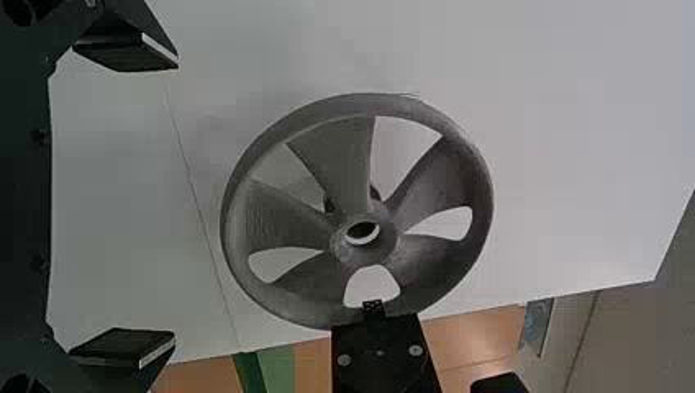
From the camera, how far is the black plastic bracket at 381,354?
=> Approx. 12.3 inches.
